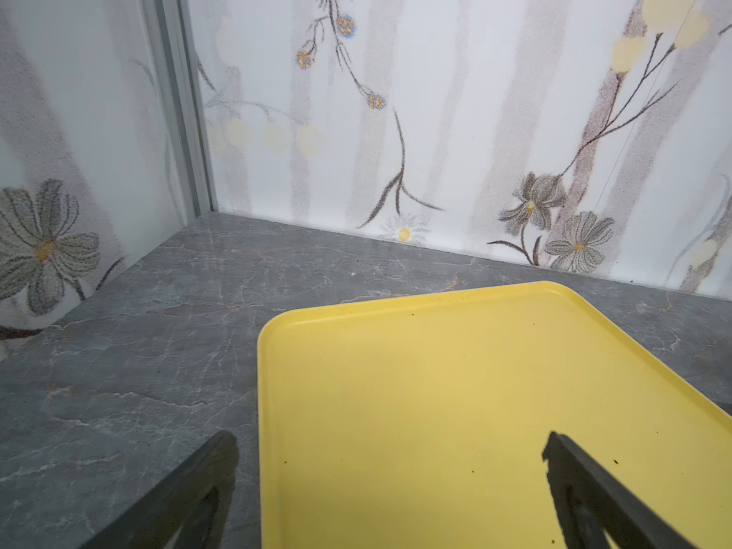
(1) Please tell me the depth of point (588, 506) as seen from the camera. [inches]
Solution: About 2.7 inches.
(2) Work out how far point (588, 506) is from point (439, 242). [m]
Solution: Approximately 0.444 metres.
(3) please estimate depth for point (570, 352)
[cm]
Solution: 30.2 centimetres.
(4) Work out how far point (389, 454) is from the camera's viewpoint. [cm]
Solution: Maybe 20.8 centimetres.
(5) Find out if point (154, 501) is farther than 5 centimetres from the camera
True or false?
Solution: true
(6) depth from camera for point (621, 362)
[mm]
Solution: Estimated at 298 millimetres.
